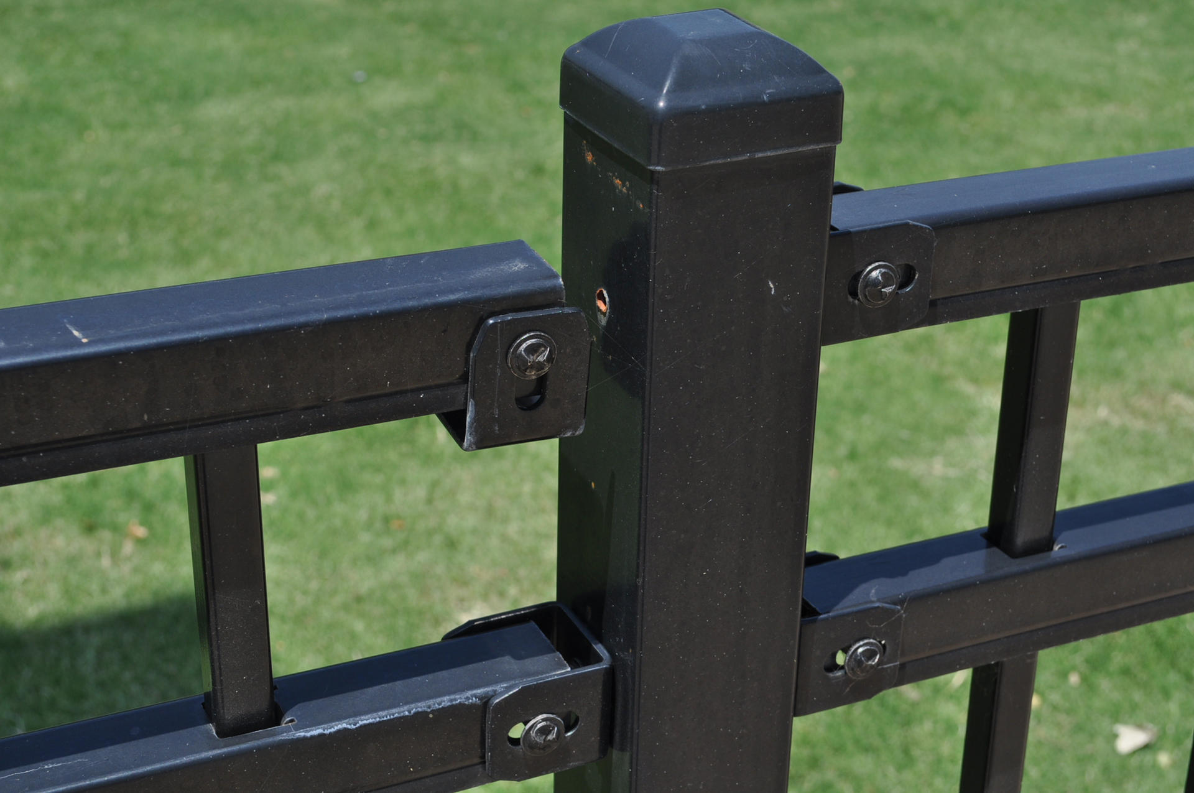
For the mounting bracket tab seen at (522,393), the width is 0.04 m.
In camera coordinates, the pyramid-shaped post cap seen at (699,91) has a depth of 0.50 m.
